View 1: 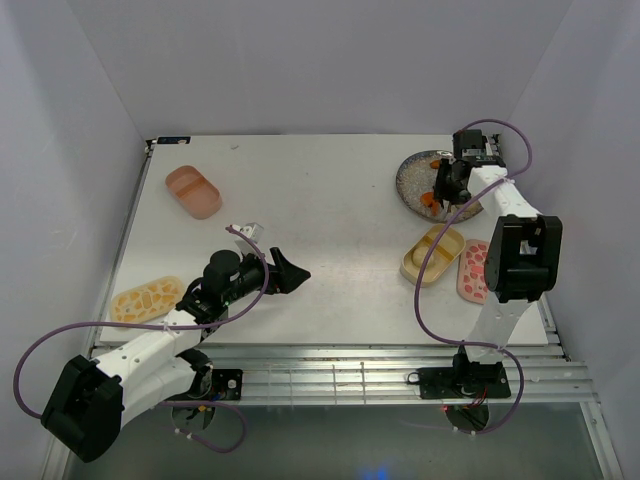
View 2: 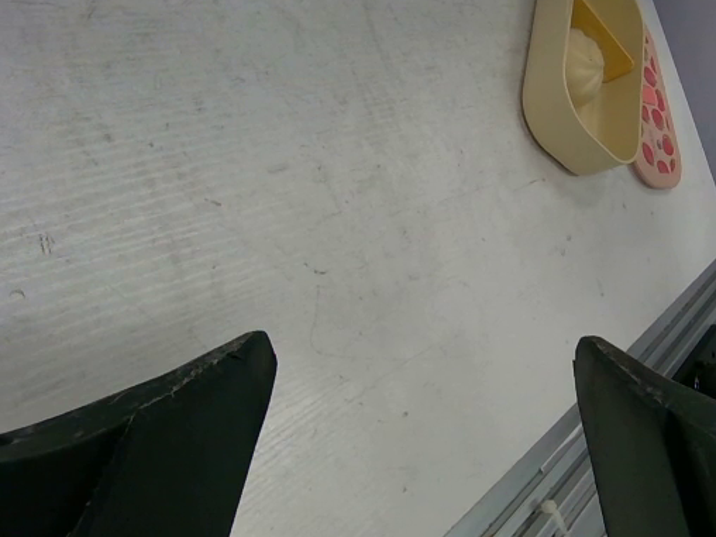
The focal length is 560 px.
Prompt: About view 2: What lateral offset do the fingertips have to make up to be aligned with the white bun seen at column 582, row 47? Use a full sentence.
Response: The left/right displacement of the white bun seen at column 582, row 47 relative to the tool tip is 11 cm to the right.

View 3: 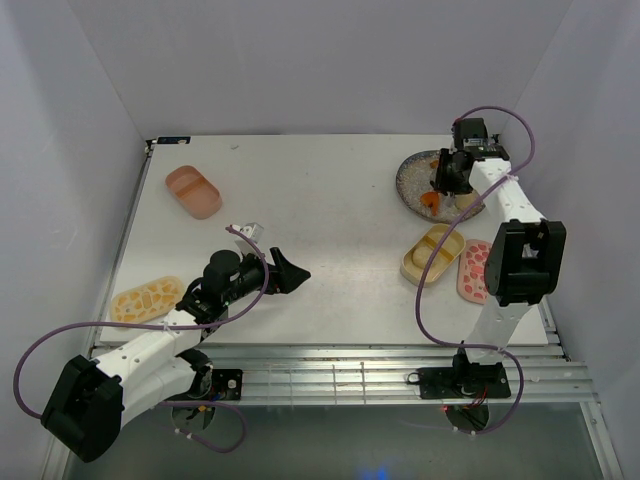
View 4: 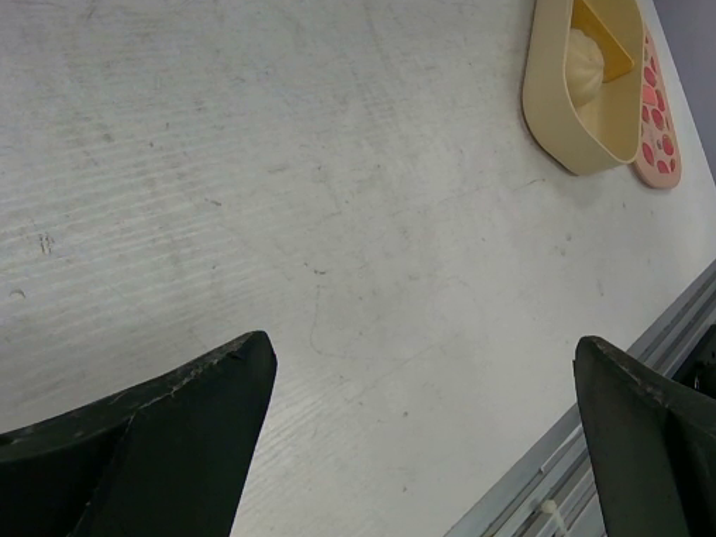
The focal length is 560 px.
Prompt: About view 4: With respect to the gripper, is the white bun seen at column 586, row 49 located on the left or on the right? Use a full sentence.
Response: With the gripper as reference, the white bun seen at column 586, row 49 sits to the right.

